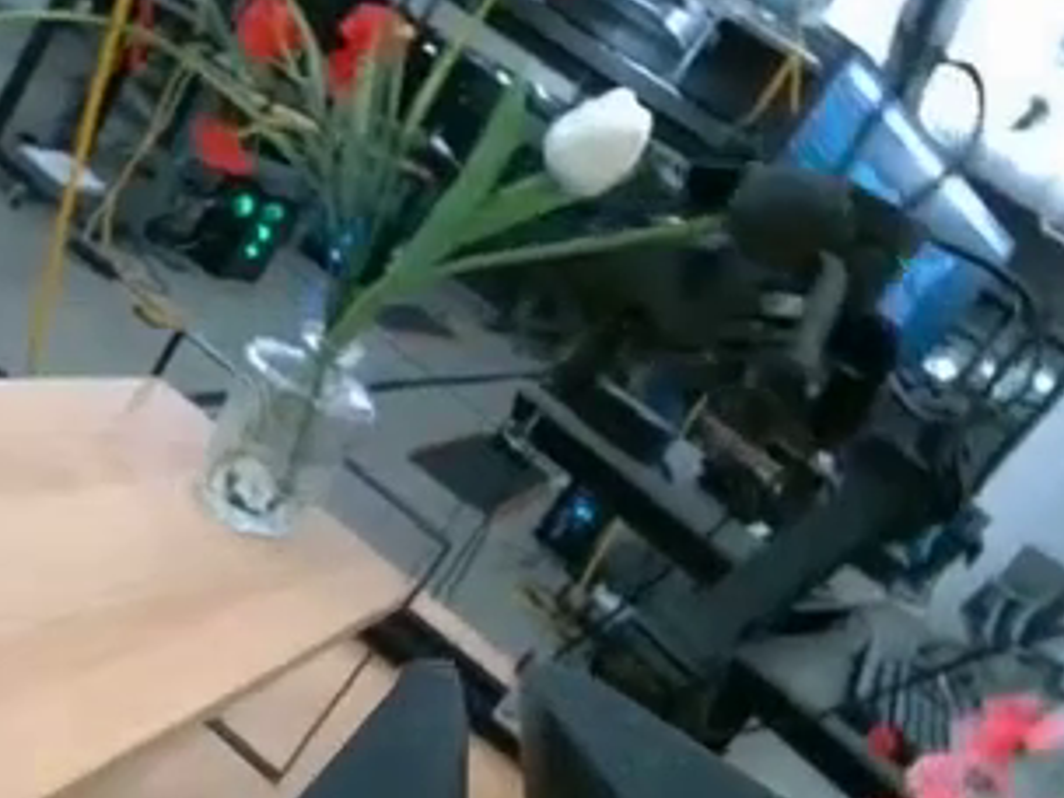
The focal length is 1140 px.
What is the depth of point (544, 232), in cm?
55.4
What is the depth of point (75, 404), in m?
0.569
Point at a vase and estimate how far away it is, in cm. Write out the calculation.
Location: (295, 400)
Edge pixels: (223, 413), (344, 457)
Apparent span = √((344 − 223)² + (457 − 413)²) = 129 px
Physical span ≈ 6.3 cm
Distance = focal length × physical span ÷ apparent span = 1140 × 6.3 ÷ 129 = 55.7 cm
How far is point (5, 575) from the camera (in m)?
0.407
